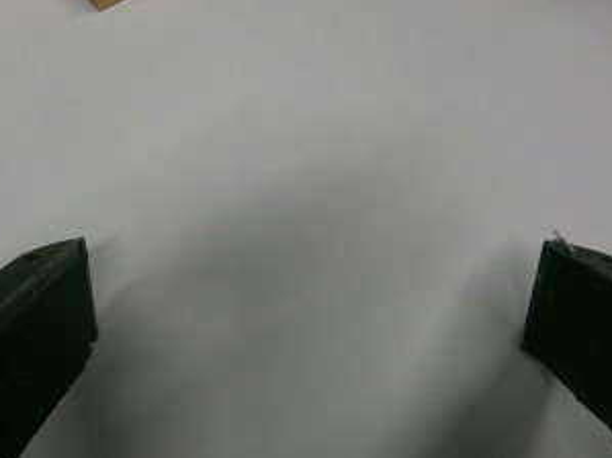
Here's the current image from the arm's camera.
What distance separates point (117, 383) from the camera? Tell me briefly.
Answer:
Point (117, 383) appears at a camera distance of 85 millimetres.
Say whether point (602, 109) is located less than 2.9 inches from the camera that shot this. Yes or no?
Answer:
no
